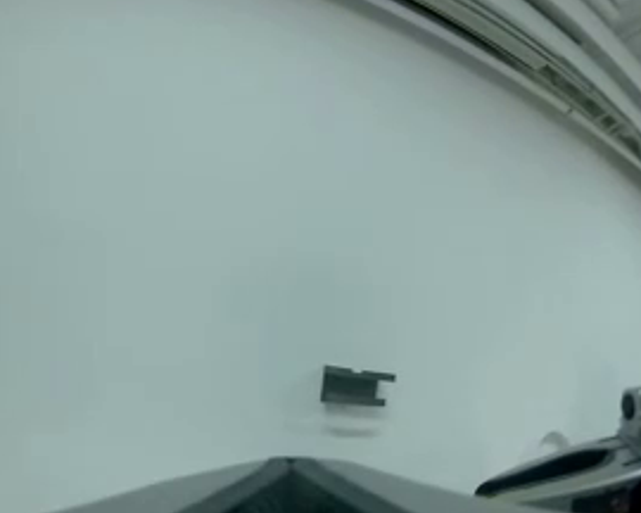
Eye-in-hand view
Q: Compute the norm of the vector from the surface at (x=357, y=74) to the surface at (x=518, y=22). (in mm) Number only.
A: 811
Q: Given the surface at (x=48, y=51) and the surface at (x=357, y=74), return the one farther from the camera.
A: surface at (x=357, y=74)
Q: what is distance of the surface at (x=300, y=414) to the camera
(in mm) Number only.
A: 882
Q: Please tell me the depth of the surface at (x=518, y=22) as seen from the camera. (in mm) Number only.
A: 1329
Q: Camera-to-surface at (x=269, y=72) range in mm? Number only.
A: 1103
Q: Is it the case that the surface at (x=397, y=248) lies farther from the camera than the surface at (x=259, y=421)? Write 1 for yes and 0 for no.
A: 1
